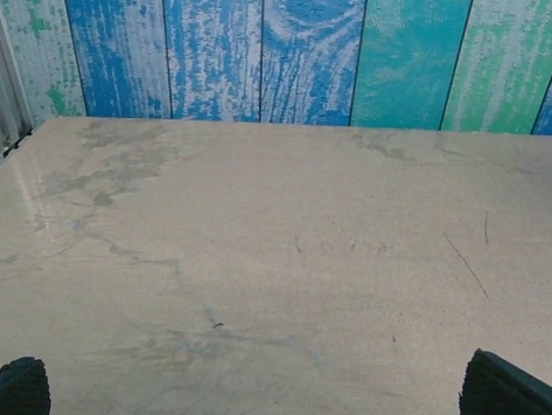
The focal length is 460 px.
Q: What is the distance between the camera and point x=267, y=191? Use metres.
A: 0.370
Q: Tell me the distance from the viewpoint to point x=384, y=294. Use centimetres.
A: 28.0
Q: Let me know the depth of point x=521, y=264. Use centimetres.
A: 30.8
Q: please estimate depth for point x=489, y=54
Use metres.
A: 0.453
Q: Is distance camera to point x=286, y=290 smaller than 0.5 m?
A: yes
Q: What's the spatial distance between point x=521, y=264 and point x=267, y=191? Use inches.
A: 7.4
